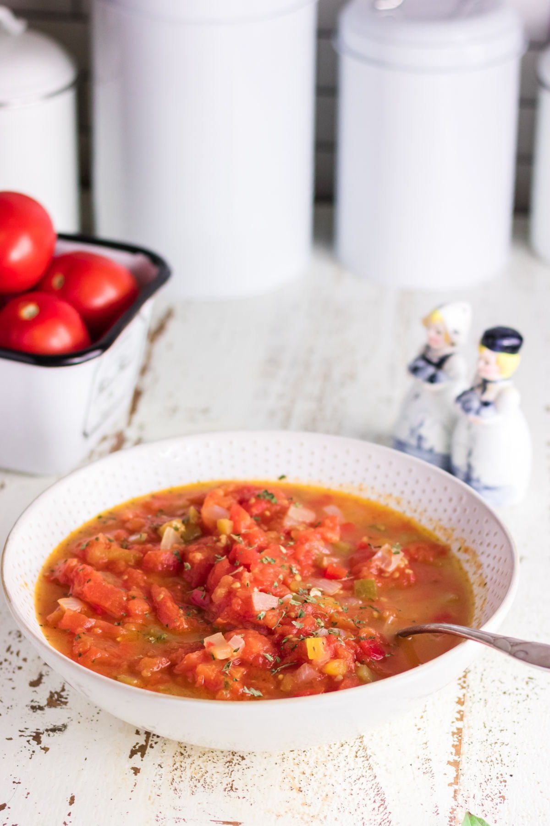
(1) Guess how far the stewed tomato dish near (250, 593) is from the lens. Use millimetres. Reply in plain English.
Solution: The distance between the lens and the stewed tomato dish near (250, 593) is 639 mm.
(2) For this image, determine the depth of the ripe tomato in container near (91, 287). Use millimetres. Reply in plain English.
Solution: The depth of the ripe tomato in container near (91, 287) is 813 mm.
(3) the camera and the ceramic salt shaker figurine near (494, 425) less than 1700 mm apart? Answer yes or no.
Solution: Yes
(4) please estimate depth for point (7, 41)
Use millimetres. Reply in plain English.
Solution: The z-distance from the camera to point (7, 41) is 937 mm.
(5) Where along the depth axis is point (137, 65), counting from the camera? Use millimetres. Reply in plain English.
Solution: Point (137, 65) appears at a camera distance of 929 mm.
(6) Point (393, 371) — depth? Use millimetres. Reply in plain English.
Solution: Measured from the camera, point (393, 371) is 907 mm away.
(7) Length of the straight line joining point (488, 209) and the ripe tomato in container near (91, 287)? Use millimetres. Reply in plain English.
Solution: The distance of point (488, 209) from the ripe tomato in container near (91, 287) is about 295 mm.
